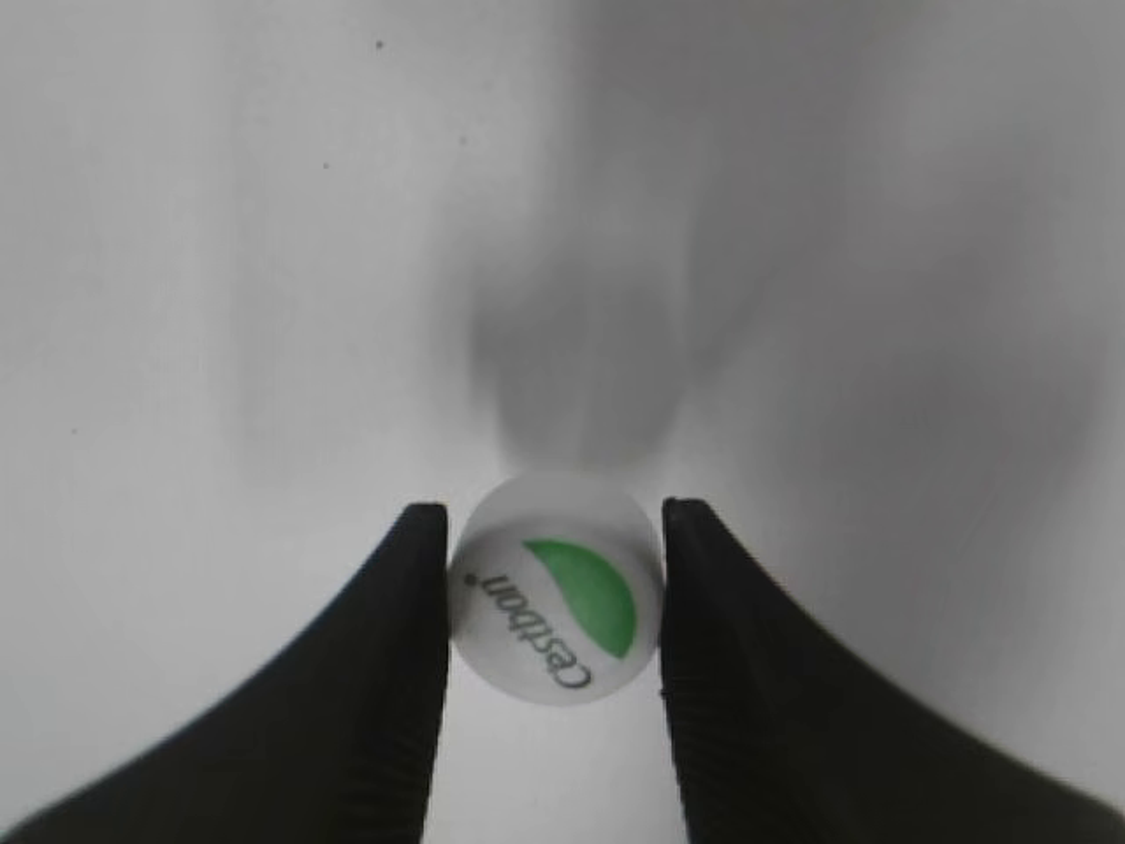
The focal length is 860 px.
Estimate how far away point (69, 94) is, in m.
0.13
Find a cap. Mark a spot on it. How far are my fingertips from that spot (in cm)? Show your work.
Where the fingertips would meet: pixel (558, 570), depth: about 12.1 cm
Cap: pixel (554, 607), depth: about 11.1 cm
Forward = object depth - fingertip depth = 11.1 - 12.1 = -1.0 cm
Right of the fingertips: about 0.0 cm
Down from the fingertips: about 0.2 cm
Straight-line distance = sqrt(forward^2 + right^2 + down^2) = sqrt((-1.0)^2 + 0.0^2 + 0.2^2) = 1.0 cm
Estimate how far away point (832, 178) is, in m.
0.13
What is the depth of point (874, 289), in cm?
13.8
